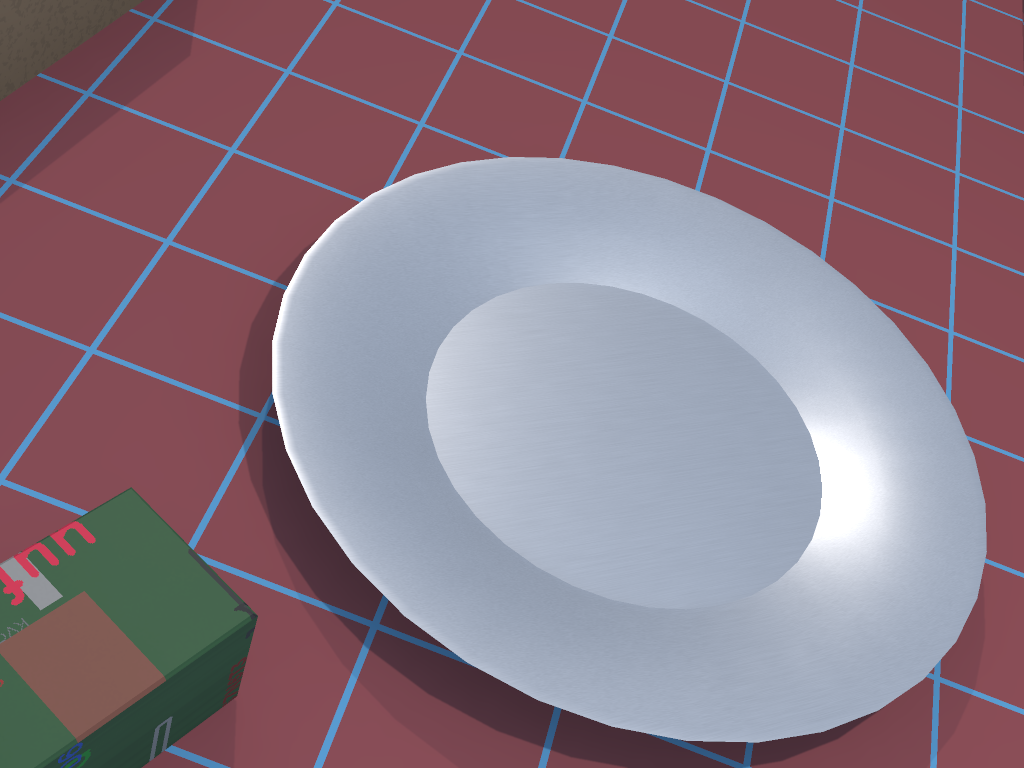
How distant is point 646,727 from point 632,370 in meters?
0.135

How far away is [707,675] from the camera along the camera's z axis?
36.5cm

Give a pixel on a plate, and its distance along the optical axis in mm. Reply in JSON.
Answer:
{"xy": [629, 449], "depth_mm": 423}

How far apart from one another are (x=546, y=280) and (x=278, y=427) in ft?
0.366

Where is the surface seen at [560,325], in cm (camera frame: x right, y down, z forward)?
(1.6, -1.9, 45.1)

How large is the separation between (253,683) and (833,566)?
17.2 centimetres

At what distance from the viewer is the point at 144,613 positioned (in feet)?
0.999

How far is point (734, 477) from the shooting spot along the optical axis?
427mm

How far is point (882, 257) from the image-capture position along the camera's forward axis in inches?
20.87

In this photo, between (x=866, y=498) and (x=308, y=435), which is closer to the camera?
(x=308, y=435)

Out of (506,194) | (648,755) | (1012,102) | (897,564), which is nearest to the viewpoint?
(648,755)

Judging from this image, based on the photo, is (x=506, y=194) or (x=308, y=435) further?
(x=506, y=194)

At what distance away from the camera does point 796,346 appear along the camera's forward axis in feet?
1.537

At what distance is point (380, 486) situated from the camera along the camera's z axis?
37.8cm

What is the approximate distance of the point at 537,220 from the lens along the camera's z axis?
1.545 feet

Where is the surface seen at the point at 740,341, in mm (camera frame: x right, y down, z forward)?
(76, -14, 469)

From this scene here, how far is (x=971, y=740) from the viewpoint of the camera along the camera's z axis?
39.1 centimetres
